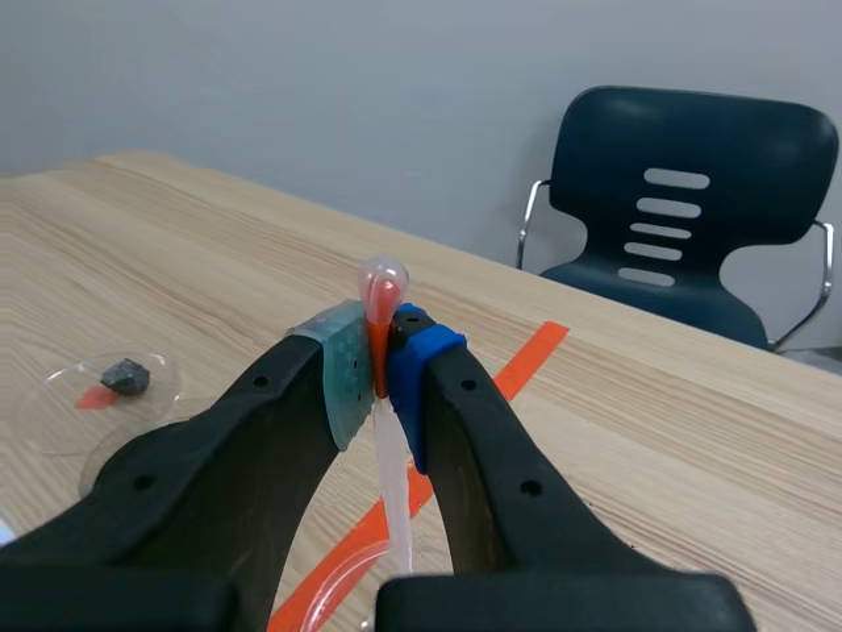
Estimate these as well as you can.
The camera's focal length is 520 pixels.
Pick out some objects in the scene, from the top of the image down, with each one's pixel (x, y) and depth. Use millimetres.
dark blue chair: [663, 184], 928 mm
dark gray rock: [126, 377], 310 mm
orange tape strip: [98, 396], 321 mm
clear petri dish: [186, 410], 315 mm
clear petri dish: [57, 418], 305 mm
orange tape strip: [372, 528], 253 mm
clear petri dish: [346, 598], 223 mm

